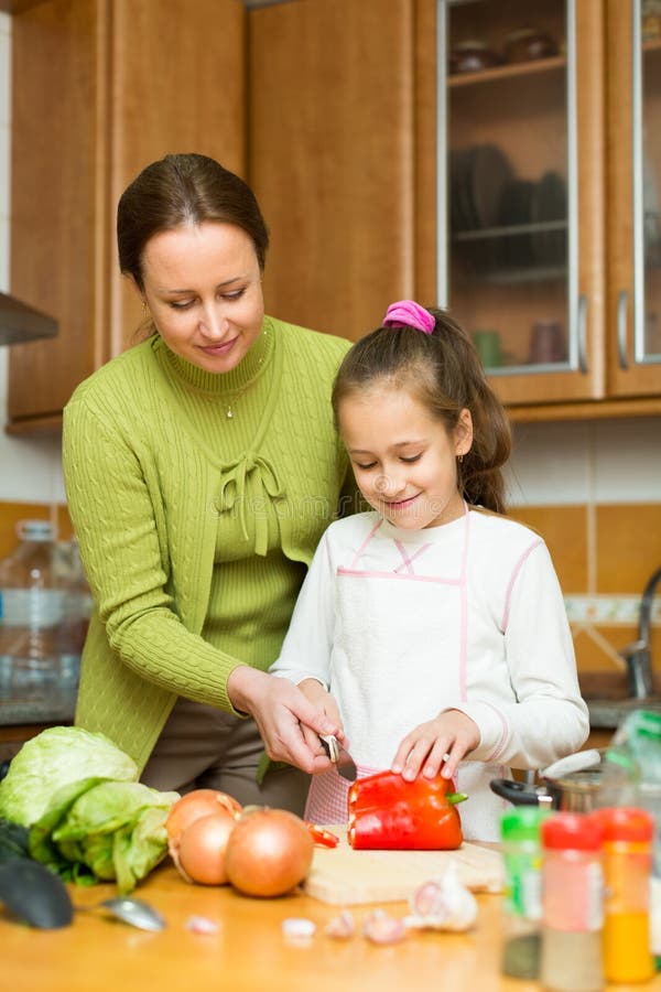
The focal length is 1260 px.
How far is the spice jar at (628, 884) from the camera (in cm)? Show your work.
Opposite edges: (623, 807), (633, 984)
True size ~ 11.0 cm
Apparent size = sqrt((633 - 623)**2 + (984 - 807)**2) = 177 px
Distance = focal length * true size / apparent size = 1260 * 11.0 / 177 = 78.3 cm
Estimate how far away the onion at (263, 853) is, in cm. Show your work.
Opposite edges: (268, 808), (268, 898)
True size ~ 7.0 cm
Apparent size = 898 - 808 = 90 px
Distance = focal length * true size / apparent size = 1260 * 7.0 / 90 = 98.0 cm
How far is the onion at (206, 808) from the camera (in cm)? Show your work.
Opposite edges: (168, 848), (242, 807)
True size ~ 7.1 cm
Apparent size = sqrt((242 - 168)**2 + (848 - 807)**2) = 85 px
Distance = focal length * true size / apparent size = 1260 * 7.1 / 85 = 105.2 cm
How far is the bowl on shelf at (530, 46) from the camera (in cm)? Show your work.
Opposite edges: (502, 54), (557, 44)
True size ~ 11.7 cm
Apparent size = sqrt((557 - 502)**2 + (54 - 44)**2) = 56 px
Distance = focal length * true size / apparent size = 1260 * 11.7 / 56 = 263.2 cm
